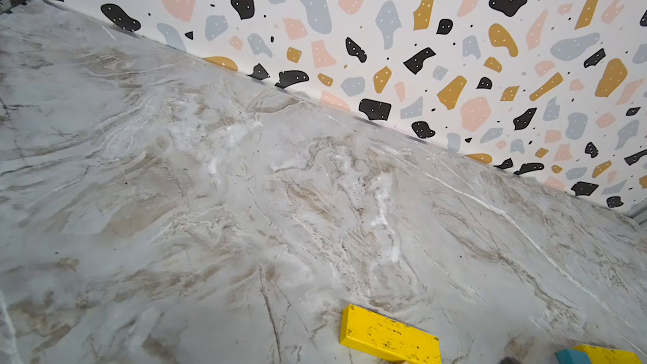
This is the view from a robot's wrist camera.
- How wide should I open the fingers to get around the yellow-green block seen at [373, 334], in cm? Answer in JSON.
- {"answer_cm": 3.2}
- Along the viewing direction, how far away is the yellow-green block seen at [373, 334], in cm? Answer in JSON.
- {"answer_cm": 26.3}
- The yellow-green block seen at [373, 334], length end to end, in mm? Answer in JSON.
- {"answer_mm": 92}
